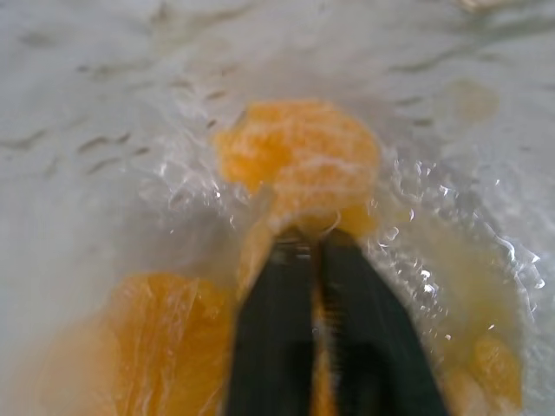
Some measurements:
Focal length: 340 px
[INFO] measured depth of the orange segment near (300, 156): 0.089 m.
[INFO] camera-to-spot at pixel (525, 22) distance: 0.103 m.
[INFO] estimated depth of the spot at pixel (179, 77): 0.105 m.
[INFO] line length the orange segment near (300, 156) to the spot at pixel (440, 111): 0.052 m.
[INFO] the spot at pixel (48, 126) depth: 0.102 m.
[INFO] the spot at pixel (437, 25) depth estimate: 0.104 m.
